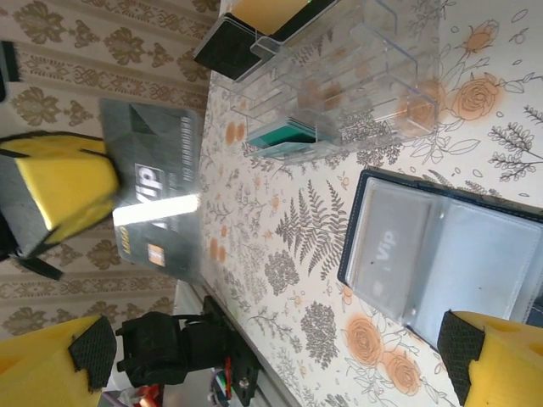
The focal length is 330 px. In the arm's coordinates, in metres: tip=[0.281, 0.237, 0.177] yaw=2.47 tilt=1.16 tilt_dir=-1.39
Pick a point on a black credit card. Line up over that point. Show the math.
Black credit card: pixel (153, 194)
Where the gripper would land: (530, 299)
Error right in the picture ≈ -0.071 m
Error up in the picture ≈ 0.052 m
Picture right, in the arm's axes = (cos(yaw), sin(yaw)) = (cos(2.47), sin(2.47)) = (-0.783, 0.622)
Picture up, in the arm's axes = (-sin(yaw), cos(yaw)) = (-0.622, -0.783)
Move = error right * picture right + error up * picture up = -0.071 * (-0.783, 0.622) + 0.052 * (-0.622, -0.783) = (0.023, -0.085) m
Target = tip + move = (0.281, 0.237) + (0.023, -0.085) = (0.304, 0.152) m
Length of the move = sqrt(0.023^2 + (-0.085)^2) = 0.088 m
Lined up already (within 0.02 m)? 0.088 >= 0.02, so no
